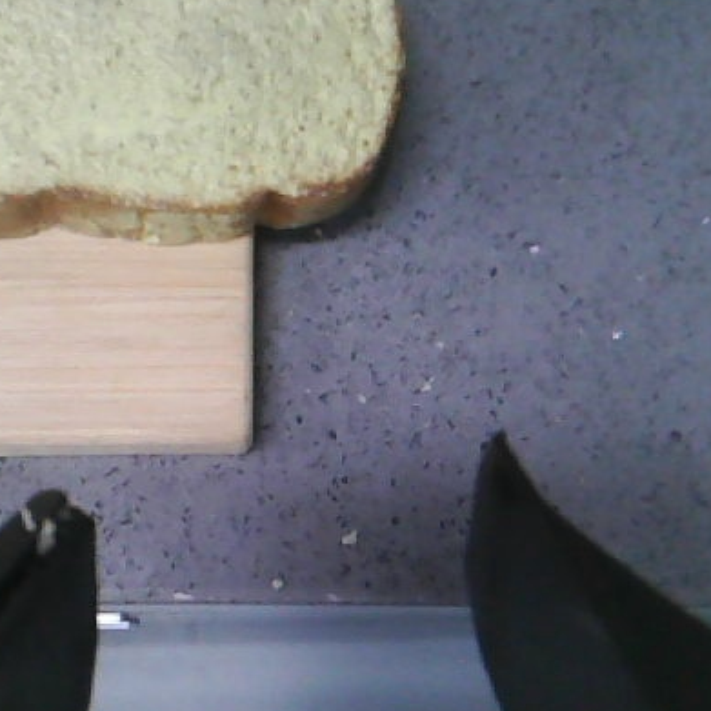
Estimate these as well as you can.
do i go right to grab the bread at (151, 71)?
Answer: no
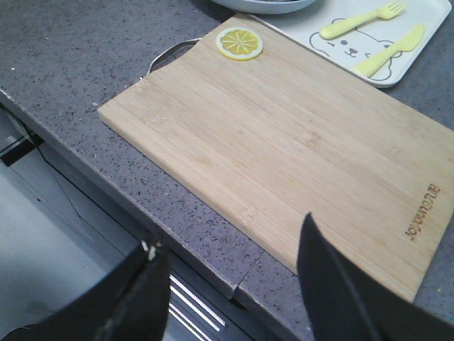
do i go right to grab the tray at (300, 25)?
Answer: yes
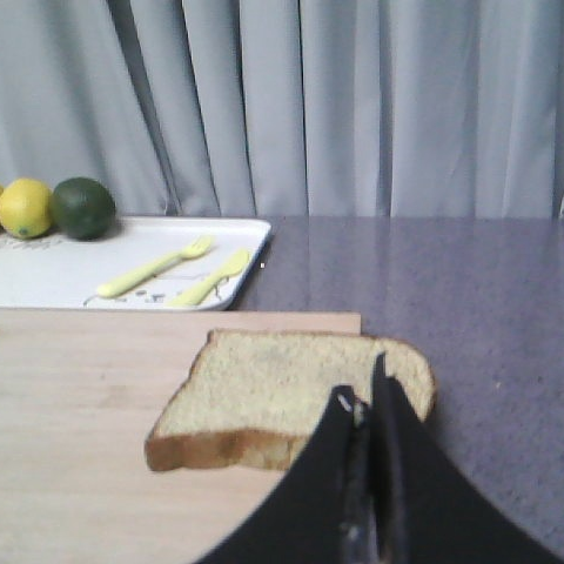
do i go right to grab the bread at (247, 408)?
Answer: no
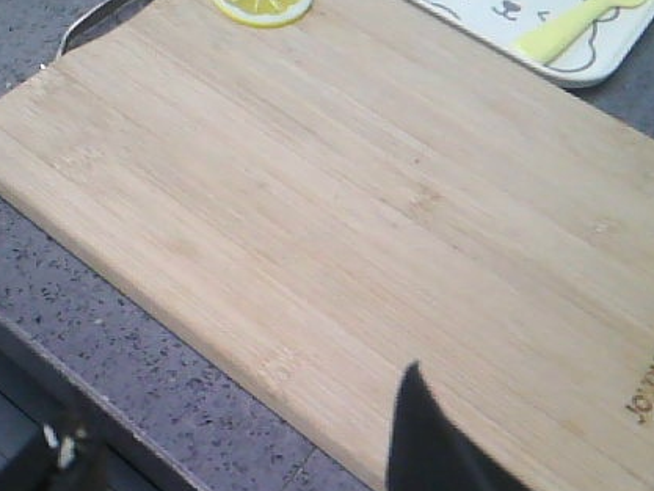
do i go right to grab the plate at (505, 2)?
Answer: yes
